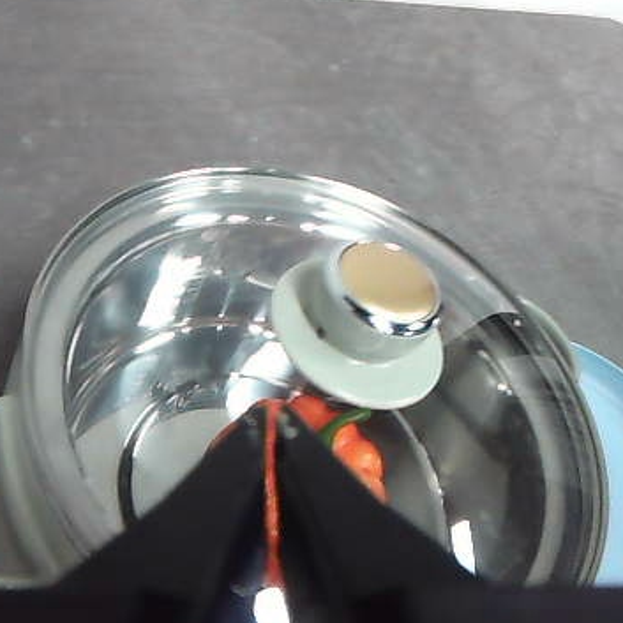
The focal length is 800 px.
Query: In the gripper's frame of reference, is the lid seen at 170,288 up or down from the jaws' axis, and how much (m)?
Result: 0.071 down
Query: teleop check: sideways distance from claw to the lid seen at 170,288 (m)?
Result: 0.048 left
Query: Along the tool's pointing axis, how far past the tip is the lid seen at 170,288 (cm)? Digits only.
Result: 24.2
